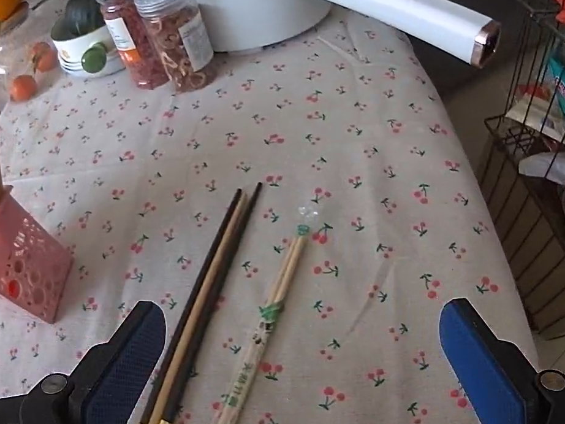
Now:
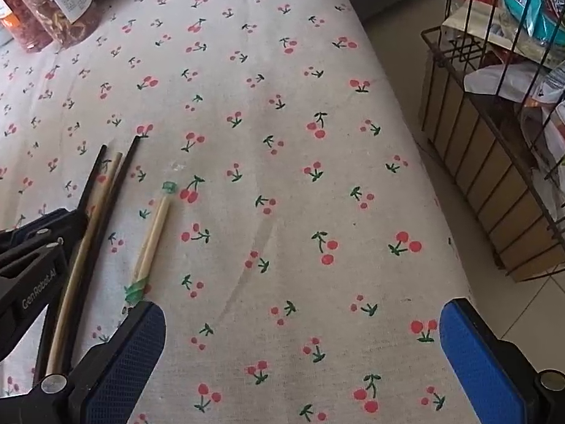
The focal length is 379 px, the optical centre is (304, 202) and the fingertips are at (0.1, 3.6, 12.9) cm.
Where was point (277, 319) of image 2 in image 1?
[393, 336]
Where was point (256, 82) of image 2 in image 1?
[371, 154]
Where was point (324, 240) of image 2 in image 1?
[429, 280]
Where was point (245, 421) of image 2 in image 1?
[364, 416]
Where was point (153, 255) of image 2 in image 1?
[289, 282]
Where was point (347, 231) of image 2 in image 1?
[447, 274]
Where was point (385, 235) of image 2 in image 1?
[474, 278]
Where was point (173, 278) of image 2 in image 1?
[306, 302]
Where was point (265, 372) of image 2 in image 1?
[382, 377]
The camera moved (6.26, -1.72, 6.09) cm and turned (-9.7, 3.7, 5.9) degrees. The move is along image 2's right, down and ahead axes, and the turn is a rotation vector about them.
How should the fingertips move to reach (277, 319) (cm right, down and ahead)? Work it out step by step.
Match in image 1: (393, 336)
Lens distortion: too large to triangulate
Estimated depth ~ 18.3 cm
Right of the camera ~ -1.4 cm
Down from the camera ~ 5.9 cm
From the fingertips = (right, down, depth) - fingertips = (-1.4, 5.9, 18.3) - (0.1, 3.6, 12.9) = (-1.5, 2.3, 5.4) cm
Is that point where the fingertips would close? no
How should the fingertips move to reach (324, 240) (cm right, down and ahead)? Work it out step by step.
Match in image 1: (429, 280)
Lens distortion: too large to triangulate
Estimated depth ~ 19.7 cm
Right of the camera = (x - centre x) * depth / focal length = (324 - 304) * 19.7 / 379 = 1.0 cm
Down from the camera = (y - centre y) * depth / focal length = (240 - 202) * 19.7 / 379 = 2.0 cm
From the fingertips = (right, down, depth) - fingertips = (1.0, 2.0, 19.7) - (0.1, 3.6, 12.9) = (0.9, -1.6, 6.8) cm
Is that point where the fingertips would close? no
